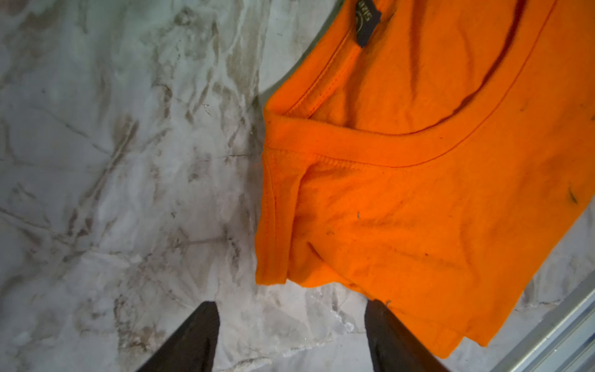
Q: What forward advance puts the fingertips level with the dark neck label at (x=366, y=22), in centimeters?
A: 7.8 centimeters more.
Q: Does the end effector need a leftward or rightward shift to align with the dark neck label at (x=366, y=22)?
A: For the dark neck label at (x=366, y=22), it's right.
